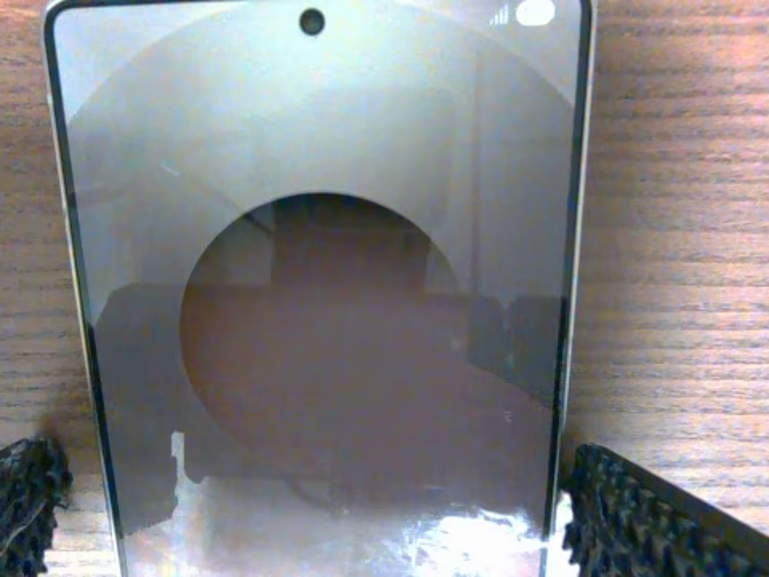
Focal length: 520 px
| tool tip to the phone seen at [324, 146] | 58 mm |
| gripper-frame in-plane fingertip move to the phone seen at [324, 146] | right: 1 mm / up: 57 mm |
